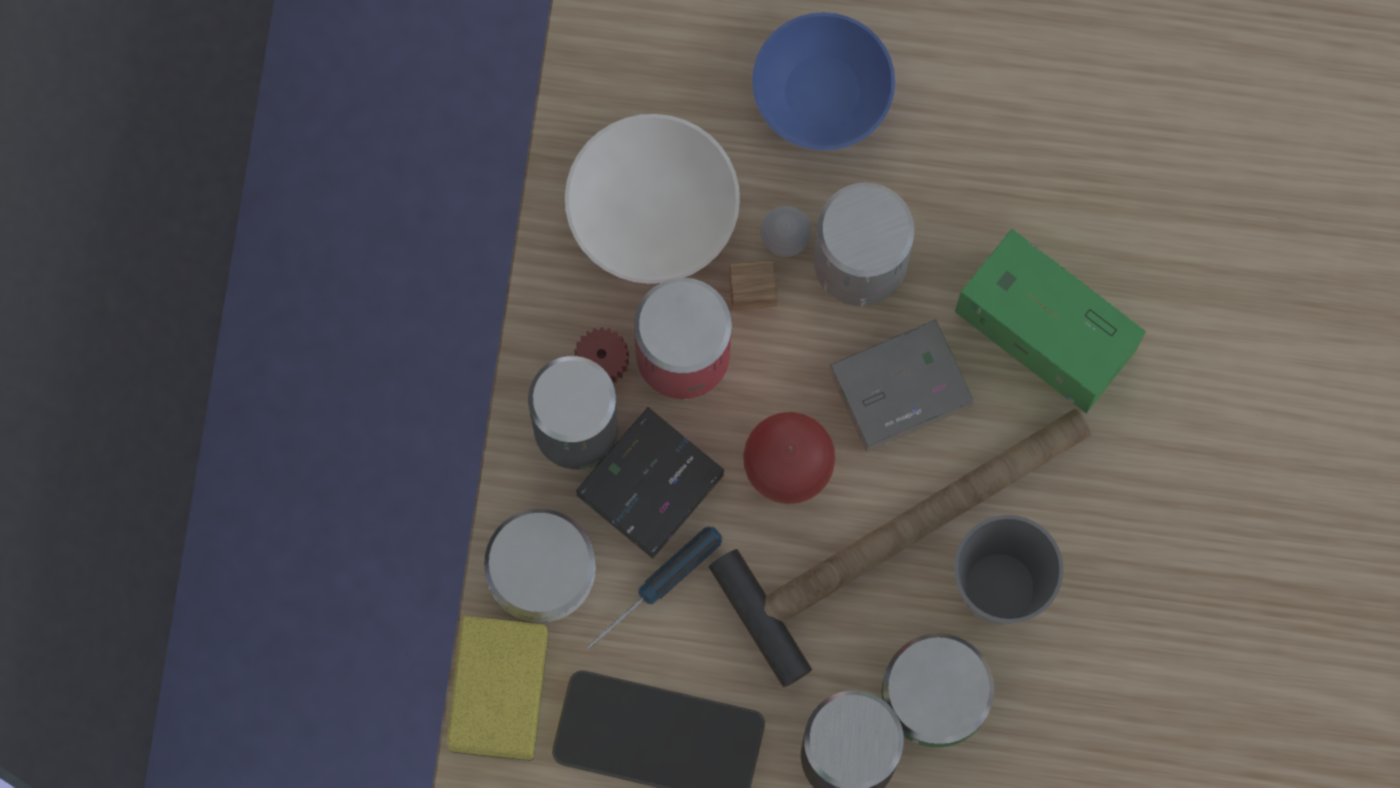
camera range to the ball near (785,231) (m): 3.2
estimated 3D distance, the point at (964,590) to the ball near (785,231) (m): 0.3
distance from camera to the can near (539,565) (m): 3.1
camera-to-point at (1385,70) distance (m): 3.2
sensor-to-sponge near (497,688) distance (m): 3.1
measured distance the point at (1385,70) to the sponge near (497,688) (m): 0.9
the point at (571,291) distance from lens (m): 3.2
